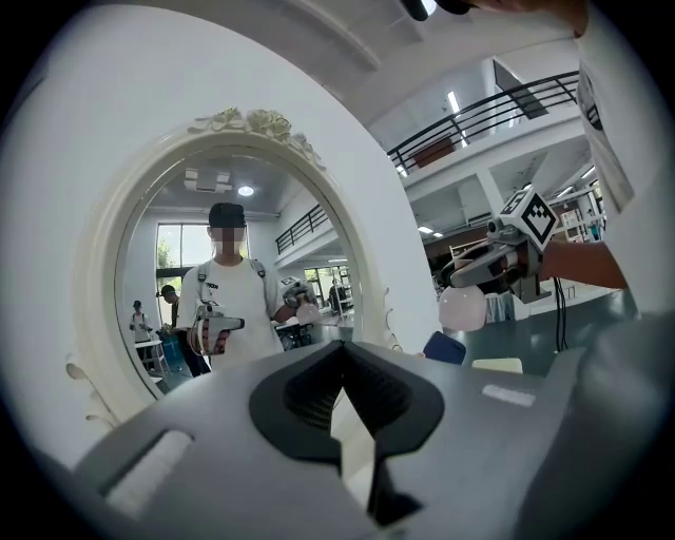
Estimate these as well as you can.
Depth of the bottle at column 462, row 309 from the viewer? 18.6 centimeters
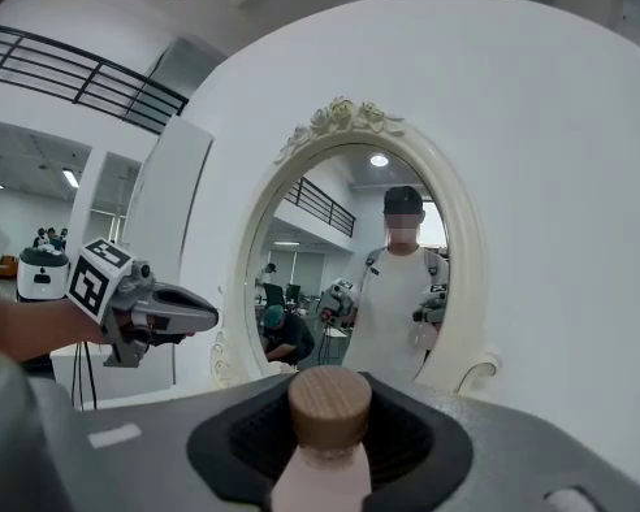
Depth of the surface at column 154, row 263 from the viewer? 77.1 centimeters
